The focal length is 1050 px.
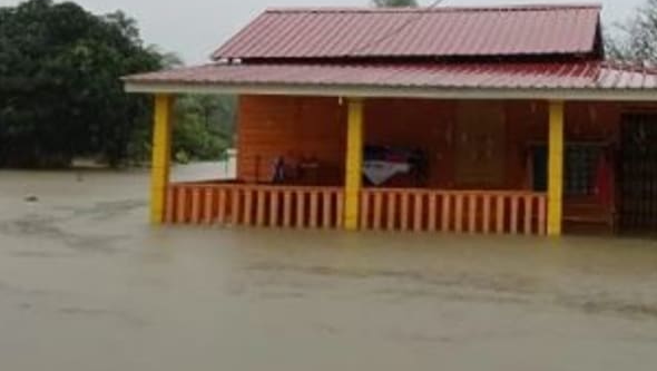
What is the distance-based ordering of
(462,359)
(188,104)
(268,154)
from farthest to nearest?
(188,104) → (268,154) → (462,359)

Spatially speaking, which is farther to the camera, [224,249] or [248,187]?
[248,187]

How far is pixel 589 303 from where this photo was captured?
875 centimetres

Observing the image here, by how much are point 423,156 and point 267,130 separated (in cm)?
274

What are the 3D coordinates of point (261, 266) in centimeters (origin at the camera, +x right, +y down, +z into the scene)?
(-69, 84, 1086)

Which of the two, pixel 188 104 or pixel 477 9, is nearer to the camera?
pixel 477 9

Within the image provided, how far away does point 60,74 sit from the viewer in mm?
36338

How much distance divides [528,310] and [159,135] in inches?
346

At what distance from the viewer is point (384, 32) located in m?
19.0

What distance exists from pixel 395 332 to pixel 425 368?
1.18 metres

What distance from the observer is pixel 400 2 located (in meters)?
61.6

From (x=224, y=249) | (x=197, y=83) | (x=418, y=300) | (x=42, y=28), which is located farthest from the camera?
(x=42, y=28)

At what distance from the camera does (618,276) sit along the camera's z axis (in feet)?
34.7

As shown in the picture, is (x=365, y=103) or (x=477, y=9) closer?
(x=365, y=103)

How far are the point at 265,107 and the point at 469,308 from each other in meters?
10.1

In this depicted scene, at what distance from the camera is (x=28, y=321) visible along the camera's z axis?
7.51 meters

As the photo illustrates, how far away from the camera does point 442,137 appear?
1720 cm

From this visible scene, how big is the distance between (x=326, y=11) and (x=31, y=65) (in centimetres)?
1899

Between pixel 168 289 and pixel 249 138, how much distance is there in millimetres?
9045

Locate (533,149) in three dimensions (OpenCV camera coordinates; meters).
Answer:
(3.26, -0.57, 16.57)

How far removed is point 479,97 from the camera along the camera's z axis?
47.5 ft

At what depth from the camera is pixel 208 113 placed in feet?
197

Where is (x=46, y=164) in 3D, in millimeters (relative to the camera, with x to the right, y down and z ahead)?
(-10287, -769, 38888)
